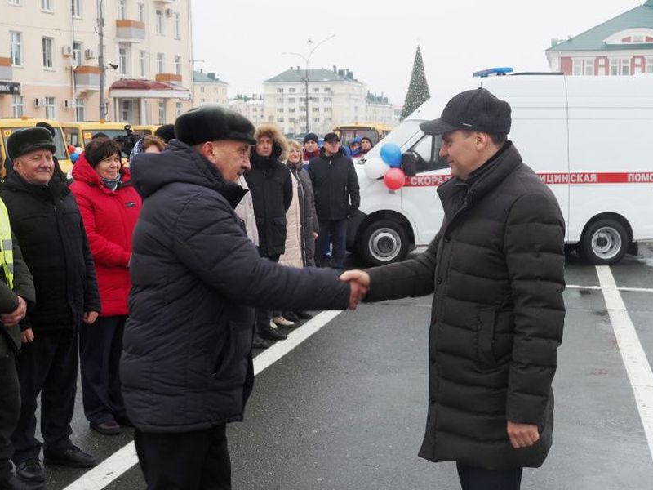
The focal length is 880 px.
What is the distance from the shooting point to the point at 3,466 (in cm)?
461

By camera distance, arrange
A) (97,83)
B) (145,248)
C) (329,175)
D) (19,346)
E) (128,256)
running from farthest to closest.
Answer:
(97,83) > (329,175) > (128,256) > (19,346) > (145,248)

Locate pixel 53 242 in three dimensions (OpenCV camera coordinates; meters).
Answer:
(-1.58, -0.02, 5.11)

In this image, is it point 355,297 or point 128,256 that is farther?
point 128,256

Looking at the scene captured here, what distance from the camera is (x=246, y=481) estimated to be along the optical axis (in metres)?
5.06

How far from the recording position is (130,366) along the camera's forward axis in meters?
3.31

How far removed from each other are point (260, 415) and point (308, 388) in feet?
2.60

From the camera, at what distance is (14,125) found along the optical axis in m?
22.1

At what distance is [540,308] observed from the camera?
10.5 ft

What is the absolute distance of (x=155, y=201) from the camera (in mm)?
3266

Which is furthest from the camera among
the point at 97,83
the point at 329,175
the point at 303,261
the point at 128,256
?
the point at 97,83

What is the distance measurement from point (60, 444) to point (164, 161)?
2.71 meters

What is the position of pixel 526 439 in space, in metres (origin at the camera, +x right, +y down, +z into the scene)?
(0.75, 0.72, 3.26)

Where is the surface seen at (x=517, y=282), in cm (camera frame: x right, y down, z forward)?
(70, 14, 323)

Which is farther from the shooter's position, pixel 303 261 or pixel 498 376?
pixel 303 261

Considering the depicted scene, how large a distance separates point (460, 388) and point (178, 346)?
3.61ft

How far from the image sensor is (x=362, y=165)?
1368 cm

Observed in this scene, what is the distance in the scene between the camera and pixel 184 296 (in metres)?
3.23

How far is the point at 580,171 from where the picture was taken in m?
13.1

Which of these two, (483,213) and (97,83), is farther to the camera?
(97,83)

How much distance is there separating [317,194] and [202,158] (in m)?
8.15

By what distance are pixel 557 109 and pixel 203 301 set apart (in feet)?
35.0

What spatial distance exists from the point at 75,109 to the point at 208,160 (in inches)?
2011
